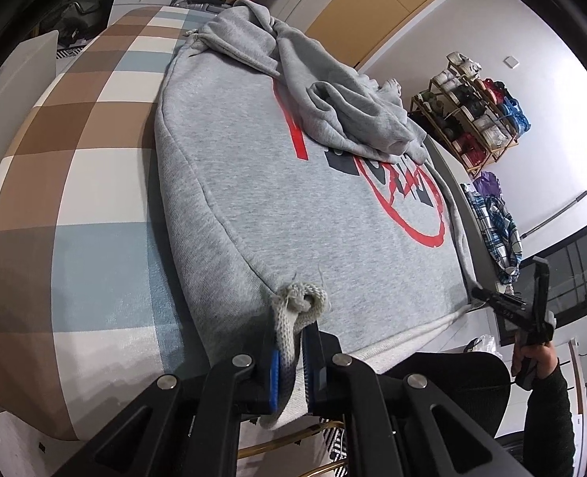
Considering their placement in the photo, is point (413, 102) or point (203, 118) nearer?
point (203, 118)

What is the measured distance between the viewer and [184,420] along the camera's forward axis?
56 millimetres

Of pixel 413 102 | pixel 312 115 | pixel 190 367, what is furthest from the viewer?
pixel 413 102

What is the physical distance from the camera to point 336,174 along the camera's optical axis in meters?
0.21

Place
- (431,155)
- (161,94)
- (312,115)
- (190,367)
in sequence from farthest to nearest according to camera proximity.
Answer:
(431,155) > (312,115) > (161,94) > (190,367)

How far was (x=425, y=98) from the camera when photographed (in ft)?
3.99

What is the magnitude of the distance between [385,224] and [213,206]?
6.50 inches

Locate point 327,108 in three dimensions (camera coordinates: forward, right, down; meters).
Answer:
(0.208, 0.033, -0.124)

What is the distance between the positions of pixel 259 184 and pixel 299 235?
0.04 metres

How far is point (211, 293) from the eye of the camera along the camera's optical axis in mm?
106

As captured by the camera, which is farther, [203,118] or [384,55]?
[384,55]

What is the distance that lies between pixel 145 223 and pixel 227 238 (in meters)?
0.05

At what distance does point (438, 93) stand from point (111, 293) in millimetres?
1785

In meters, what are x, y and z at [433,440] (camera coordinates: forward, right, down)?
(0.038, 0.037, 0.051)

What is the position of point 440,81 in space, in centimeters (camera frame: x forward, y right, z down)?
(106.8, 90.6, -98.9)

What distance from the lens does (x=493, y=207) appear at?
0.39m

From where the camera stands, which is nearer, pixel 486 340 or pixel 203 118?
pixel 203 118

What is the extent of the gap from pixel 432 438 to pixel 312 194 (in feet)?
0.55

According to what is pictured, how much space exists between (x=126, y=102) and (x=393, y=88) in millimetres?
419

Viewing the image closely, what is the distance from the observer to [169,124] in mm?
132

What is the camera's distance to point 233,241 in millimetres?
127

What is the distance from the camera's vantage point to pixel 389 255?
0.21 m

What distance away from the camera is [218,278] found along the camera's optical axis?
11.0 centimetres
